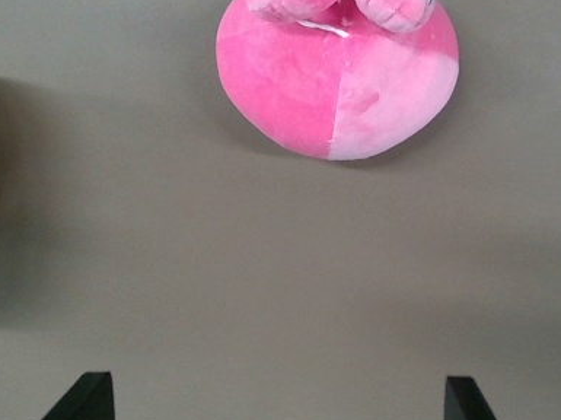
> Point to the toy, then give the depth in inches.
<338, 59>, 14.7 in
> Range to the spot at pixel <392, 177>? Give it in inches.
20.5 in
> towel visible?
no
